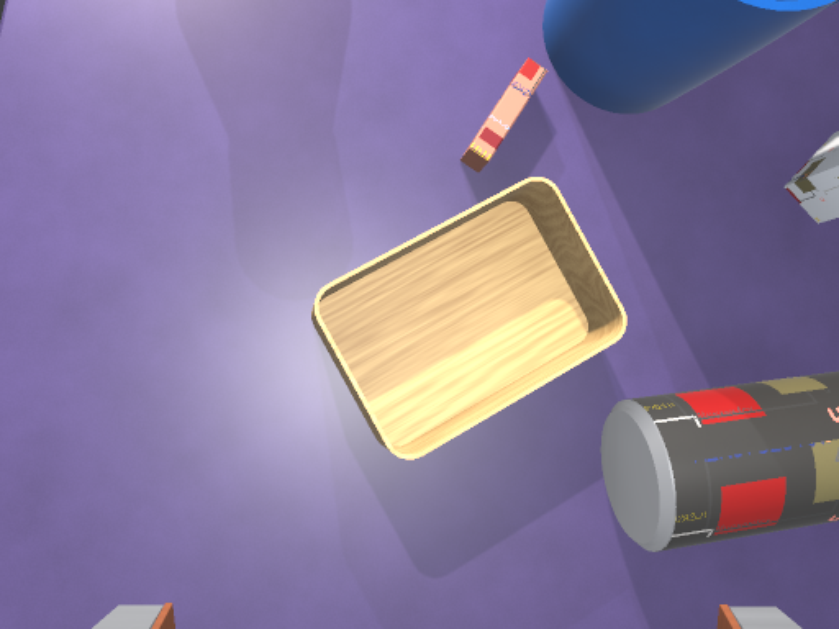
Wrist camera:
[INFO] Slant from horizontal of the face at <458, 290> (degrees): 0
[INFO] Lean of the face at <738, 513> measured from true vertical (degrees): 59
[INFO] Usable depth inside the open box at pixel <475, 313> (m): 0.040
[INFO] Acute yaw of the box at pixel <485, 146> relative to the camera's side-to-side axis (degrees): 57
